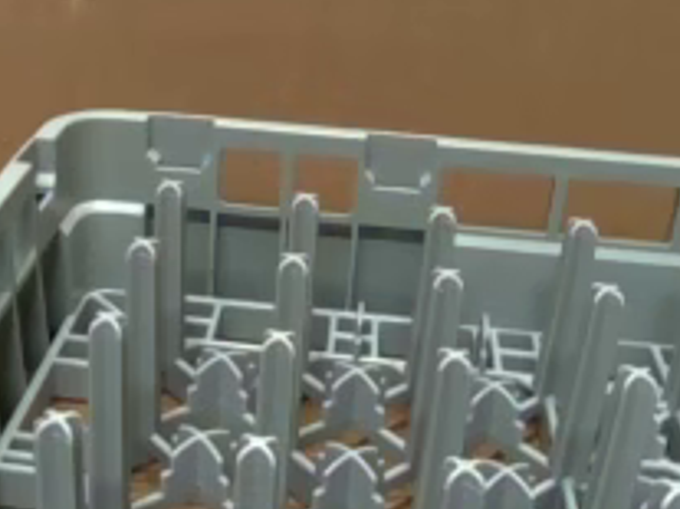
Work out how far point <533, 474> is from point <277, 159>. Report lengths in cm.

Roughly 17.8 centimeters in a straight line.

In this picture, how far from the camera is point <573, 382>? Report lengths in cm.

Approximately 42.9 centimeters.

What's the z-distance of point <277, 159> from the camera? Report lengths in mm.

Roughly 484 millimeters from the viewpoint.

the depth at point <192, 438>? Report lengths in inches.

I'd estimate 15.0 inches.

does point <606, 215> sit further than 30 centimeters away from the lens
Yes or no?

Yes.

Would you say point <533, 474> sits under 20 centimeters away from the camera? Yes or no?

No.

